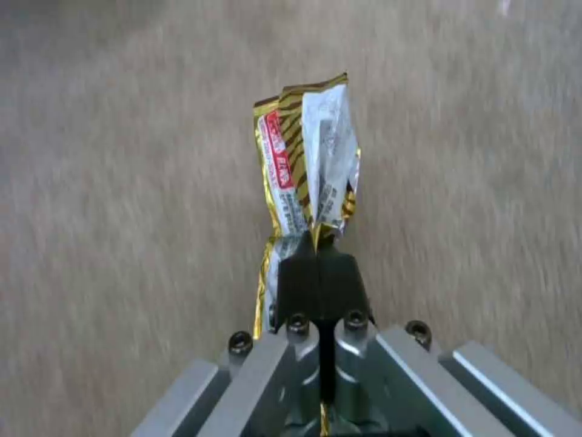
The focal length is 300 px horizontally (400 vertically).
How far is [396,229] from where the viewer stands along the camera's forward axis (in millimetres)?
173

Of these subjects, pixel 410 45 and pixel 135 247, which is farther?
pixel 410 45

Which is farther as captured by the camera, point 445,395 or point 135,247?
point 135,247

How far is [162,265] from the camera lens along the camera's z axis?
0.166 metres

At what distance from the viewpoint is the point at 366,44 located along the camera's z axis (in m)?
0.251

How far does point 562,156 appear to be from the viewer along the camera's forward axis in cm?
19.4

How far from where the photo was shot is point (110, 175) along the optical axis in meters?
0.195

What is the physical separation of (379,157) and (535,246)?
3.72 inches

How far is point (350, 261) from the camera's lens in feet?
0.382

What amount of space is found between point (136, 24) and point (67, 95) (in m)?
0.081

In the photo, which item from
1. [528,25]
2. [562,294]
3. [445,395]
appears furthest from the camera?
[528,25]

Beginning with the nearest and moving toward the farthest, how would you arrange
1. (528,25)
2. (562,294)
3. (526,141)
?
1. (562,294)
2. (526,141)
3. (528,25)

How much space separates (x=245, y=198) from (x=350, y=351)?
116 millimetres

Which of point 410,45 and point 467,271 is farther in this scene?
point 410,45

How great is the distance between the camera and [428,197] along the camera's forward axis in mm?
182

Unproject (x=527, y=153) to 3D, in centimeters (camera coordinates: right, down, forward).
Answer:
(15.6, -3.0, 19.6)

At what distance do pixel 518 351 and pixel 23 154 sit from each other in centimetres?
31.2

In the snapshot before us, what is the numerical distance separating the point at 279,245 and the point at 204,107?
0.124 metres

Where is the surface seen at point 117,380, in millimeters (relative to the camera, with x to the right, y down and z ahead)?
(-82, 59, 141)

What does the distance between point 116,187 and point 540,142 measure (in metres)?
0.281

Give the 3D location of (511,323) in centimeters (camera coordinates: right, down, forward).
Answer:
(11.0, 4.1, 14.8)

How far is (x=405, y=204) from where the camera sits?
7.10 inches

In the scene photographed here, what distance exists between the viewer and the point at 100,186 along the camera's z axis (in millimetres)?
192
